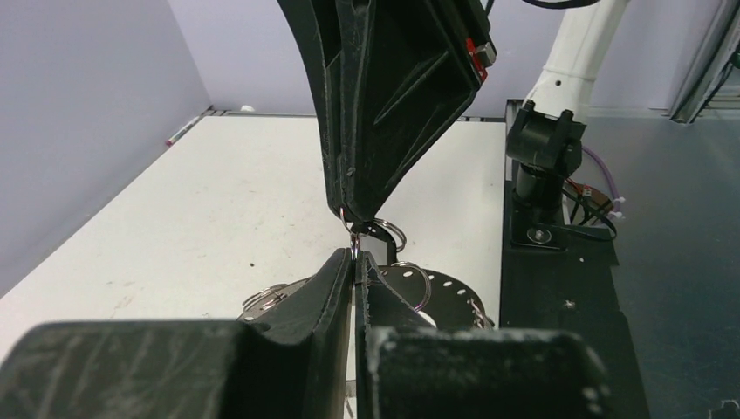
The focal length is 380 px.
From this vantage point, how far off is the surface at (71, 70) in mm?

661 mm

Tell me the distance from the viewpoint to the surface at (488, 293). Answer in mm.

459 mm

Say whether the surface at (614, 287) sits closer to the lens than the surface at (232, 186) does. Yes or no?

yes

Is the surface at (19, 188) more than 300 mm from where the picture was taken? Yes or no?

yes

Which has the larger depth value, the surface at (614, 120) or the surface at (626, 289)?

the surface at (614, 120)

